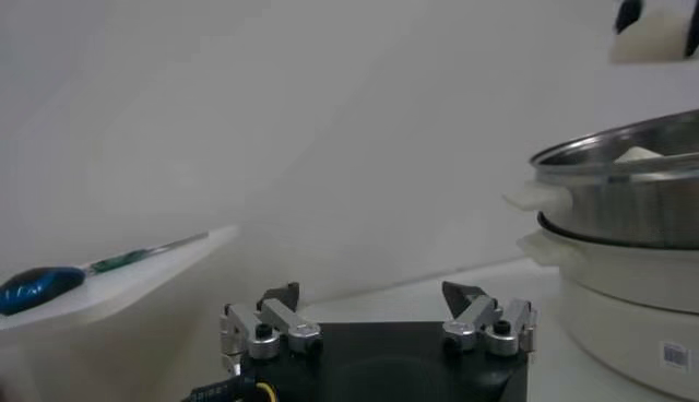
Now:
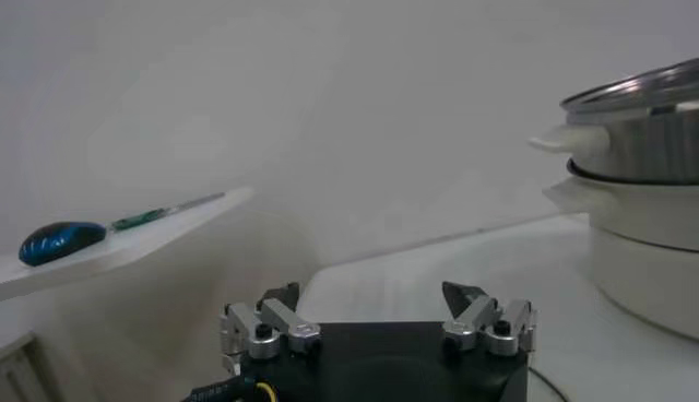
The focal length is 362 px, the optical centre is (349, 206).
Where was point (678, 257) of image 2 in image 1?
[637, 311]
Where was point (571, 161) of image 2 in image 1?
[541, 214]
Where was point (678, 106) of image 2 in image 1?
[632, 177]
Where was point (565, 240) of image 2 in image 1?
[538, 282]
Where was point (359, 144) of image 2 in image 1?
[342, 185]
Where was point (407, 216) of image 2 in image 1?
[389, 255]
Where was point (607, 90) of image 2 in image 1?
[571, 145]
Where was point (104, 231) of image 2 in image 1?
[83, 274]
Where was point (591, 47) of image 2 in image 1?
[557, 100]
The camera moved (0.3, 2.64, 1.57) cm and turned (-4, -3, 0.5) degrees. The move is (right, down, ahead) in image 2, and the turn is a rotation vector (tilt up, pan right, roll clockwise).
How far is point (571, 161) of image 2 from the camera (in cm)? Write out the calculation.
Same point in image 1: (541, 214)
Lens distortion: small
With the camera's turn undone = (541, 214) rotated by (4, 3, -0.5) degrees = (566, 187)
Shift in y = 187 − 161 = 26 px
Pixels from centre = 187 − 206 = -19 px
Depth = (focal length × move down − pixels from centre × move ahead) / shift = (362 × 2.64 − (-19) × 1.57) / 26 = (955.68 − (-29.83)) / 26 = 985.51 / 26 = 37.9 cm
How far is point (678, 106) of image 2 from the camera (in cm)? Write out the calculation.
Same point in image 1: (632, 177)
Lens distortion: small
With the camera's turn undone = (632, 177) rotated by (4, 3, -0.5) degrees = (666, 147)
Shift in y = 147 − 106 = 41 px
Pixels from centre = 147 − 206 = -59 px
Depth = (focal length × move down − pixels from centre × move ahead) / shift = (362 × 2.64 − (-59) × 1.57) / 41 = (955.68 − (-92.63)) / 41 = 1048.31 / 41 = 25.6 cm
